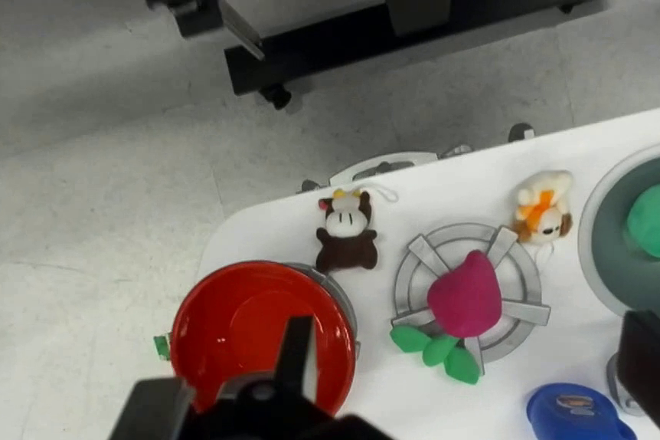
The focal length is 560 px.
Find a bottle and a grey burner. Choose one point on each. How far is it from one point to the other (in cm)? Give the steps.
Bottle: pixel (571, 418), depth ~ 45.6 cm
Grey burner: pixel (527, 311), depth ~ 50.1 cm
Difference across the image ~ 8.8 cm
Depth difference = 50.1 - 45.6 = 4.5 cm
Total distance = sqrt(difference across the image**2 + depth difference**2) = sqrt(8.8**2 + 4.5**2) = 9.9 cm
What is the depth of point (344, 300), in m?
0.53
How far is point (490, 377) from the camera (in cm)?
53.7
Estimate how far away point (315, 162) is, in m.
0.99
